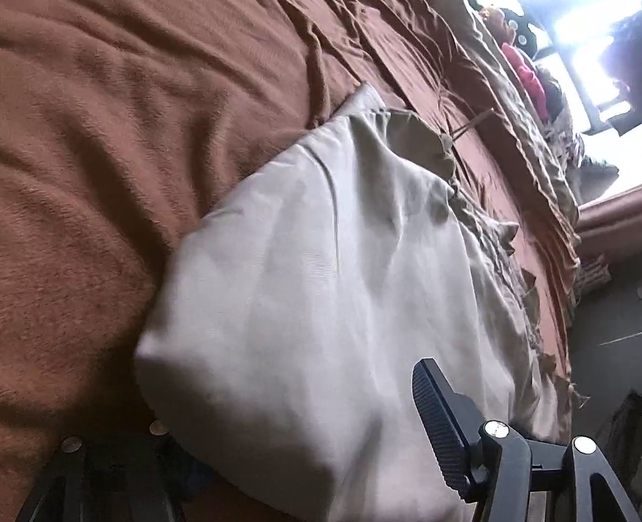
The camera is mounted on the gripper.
Estimate how far from the lens point x=560, y=316 is. (Unit: cm) Tell me briefly.
=> Roughly 75.1 centimeters.
Estimate how far from the lens point x=474, y=221 is. (Unit: cm) Tell me briefly.
=> Roughly 31.1 centimeters.
Estimate how far from the lens point x=418, y=163 is. (Unit: cm) Tell me briefly.
=> Roughly 23.5 centimeters.
Estimate how far from the lens point x=225, y=336 is. (Unit: cm) Tell me briefly.
=> Roughly 8.0 centimeters.
Estimate how far from the lens point x=449, y=54 is. (Unit: cm) Tell me briefly.
=> Roughly 59.9 centimeters.
Estimate how far from the lens point x=78, y=198 is. (Unit: cm) Tell me briefly.
=> Roughly 8.4 centimeters.
depth of point x=199, y=49
(Unit: cm) Answer in a sentence.
=> The depth is 13.8 centimeters.
